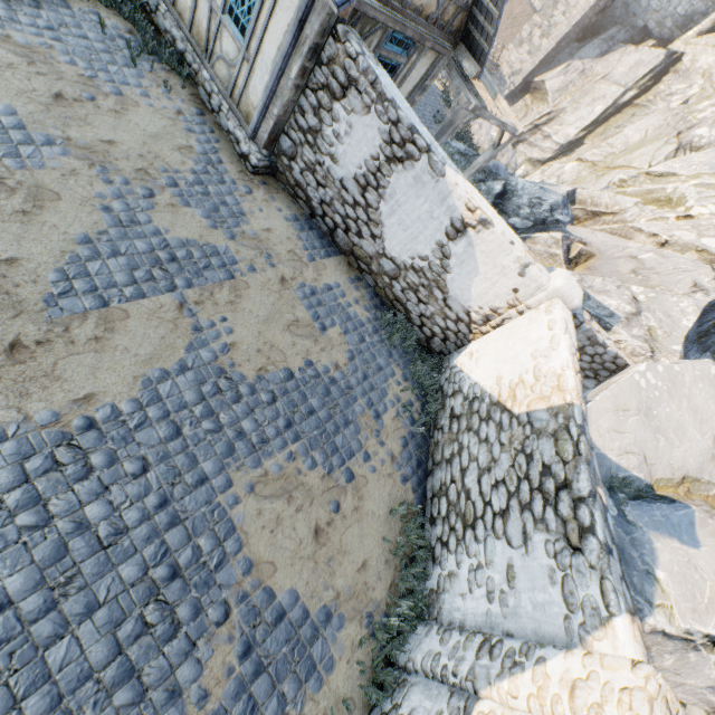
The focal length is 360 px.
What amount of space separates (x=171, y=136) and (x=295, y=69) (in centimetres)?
263

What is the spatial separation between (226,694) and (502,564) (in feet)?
12.2

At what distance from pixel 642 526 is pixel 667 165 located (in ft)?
76.4

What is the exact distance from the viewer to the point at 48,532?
3.68 m

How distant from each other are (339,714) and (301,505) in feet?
8.24

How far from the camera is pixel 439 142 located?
958 cm

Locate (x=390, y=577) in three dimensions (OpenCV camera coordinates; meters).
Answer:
(0.52, 3.49, 5.68)

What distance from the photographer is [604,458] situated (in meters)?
5.84

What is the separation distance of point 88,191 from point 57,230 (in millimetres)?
907

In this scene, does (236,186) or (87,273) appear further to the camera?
(236,186)

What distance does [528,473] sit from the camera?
5.32m

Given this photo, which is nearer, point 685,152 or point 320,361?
point 320,361

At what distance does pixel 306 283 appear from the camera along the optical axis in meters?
7.26

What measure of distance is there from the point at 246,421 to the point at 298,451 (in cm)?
95

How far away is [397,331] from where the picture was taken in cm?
830

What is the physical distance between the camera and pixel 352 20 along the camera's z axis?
236 inches

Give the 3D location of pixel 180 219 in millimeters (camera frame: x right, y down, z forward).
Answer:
(-3043, -2371, 6145)

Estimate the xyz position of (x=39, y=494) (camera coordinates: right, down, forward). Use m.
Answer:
(-3.34, 1.44, 3.76)

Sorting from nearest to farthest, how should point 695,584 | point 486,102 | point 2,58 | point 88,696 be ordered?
point 88,696 → point 695,584 → point 2,58 → point 486,102

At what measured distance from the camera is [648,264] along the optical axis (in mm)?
11273

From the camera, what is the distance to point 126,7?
7301 millimetres

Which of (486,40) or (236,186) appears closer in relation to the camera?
(236,186)

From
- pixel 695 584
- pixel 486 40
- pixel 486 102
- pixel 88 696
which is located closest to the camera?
pixel 88 696
